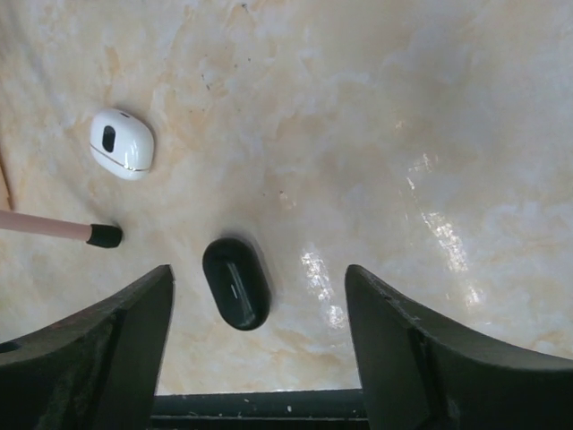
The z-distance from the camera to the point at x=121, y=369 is 9.0 centimeters.
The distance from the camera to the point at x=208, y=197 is 27.1 centimeters.
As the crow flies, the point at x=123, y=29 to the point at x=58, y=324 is 24.1 centimeters.
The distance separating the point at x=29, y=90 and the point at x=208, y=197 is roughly 20.7 centimeters.
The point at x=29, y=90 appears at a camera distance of 33.1 centimeters.
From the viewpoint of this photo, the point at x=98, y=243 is 30.6 centimeters away.
